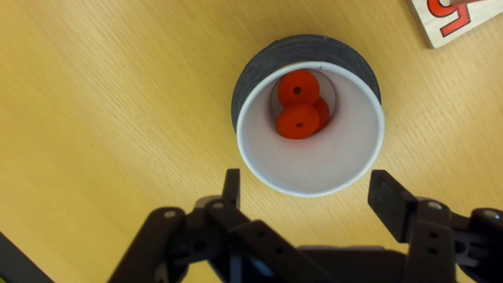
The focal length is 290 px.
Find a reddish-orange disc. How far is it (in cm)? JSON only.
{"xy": [322, 108], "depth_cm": 26.2}
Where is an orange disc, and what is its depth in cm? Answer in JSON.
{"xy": [299, 117], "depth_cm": 24.1}
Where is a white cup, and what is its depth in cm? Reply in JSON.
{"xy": [308, 167], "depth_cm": 21.6}
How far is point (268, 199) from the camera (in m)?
0.328
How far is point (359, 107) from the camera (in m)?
0.202
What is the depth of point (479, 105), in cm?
26.2
